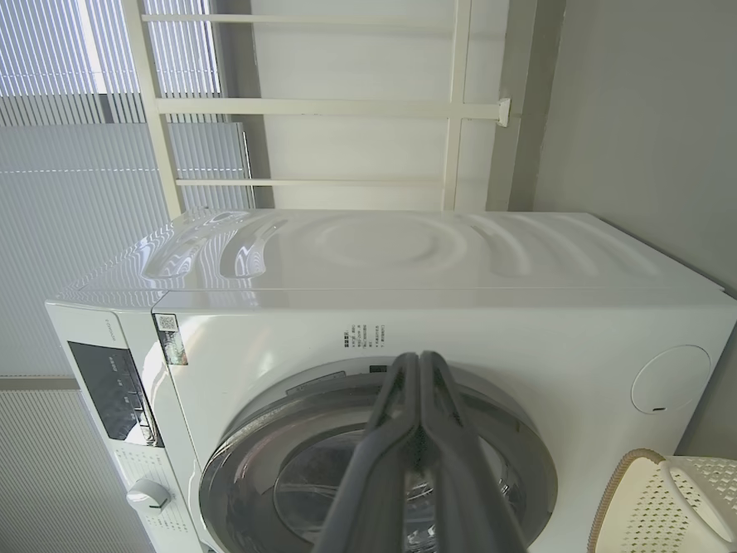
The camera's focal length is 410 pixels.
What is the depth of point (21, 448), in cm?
137.2
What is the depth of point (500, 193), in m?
1.07
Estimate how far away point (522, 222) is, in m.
0.64
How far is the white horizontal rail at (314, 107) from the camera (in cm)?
91.8
